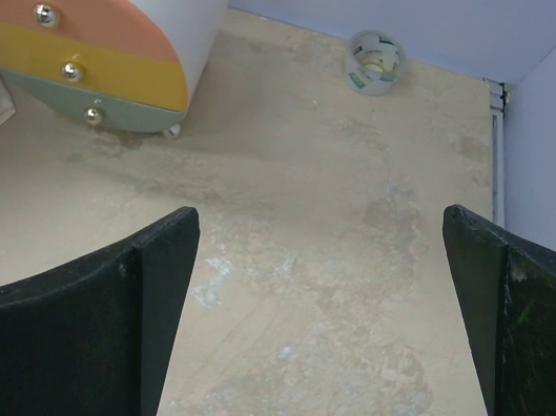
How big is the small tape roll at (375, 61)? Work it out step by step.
Actual size: about 10.5 cm
Edge pixels: (375, 32), (375, 95)
Size in pixels = 95 - 32 = 63 px
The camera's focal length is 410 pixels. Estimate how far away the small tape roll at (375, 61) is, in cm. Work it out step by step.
Depth = focal length * actual size / size in pixels = 410 * 10.5 / 63 = 68.3 cm
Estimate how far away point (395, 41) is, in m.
0.662
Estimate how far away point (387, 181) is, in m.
0.594
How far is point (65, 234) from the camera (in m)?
0.482
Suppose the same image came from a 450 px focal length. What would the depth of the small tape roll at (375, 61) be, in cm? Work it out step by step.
Depth = focal length * actual size / size in pixels = 450 * 10.5 / 63 = 75.0 cm
